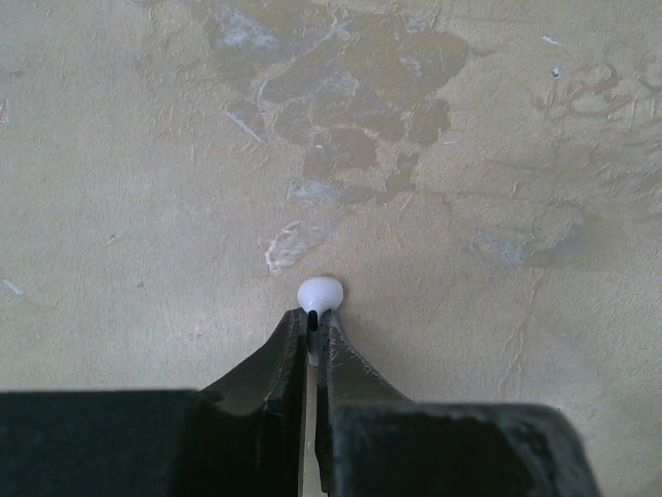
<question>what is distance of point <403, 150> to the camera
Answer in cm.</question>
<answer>Maybe 15.5 cm.</answer>
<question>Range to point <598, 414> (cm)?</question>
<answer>The depth is 14.6 cm.</answer>
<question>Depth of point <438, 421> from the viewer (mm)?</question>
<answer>Point <438, 421> sits about 32 mm away.</answer>
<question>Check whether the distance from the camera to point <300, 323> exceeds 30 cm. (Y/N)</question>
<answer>N</answer>
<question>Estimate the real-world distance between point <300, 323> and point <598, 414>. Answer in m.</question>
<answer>Close to 0.115 m.</answer>
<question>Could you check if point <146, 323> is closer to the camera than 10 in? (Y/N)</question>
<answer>Y</answer>
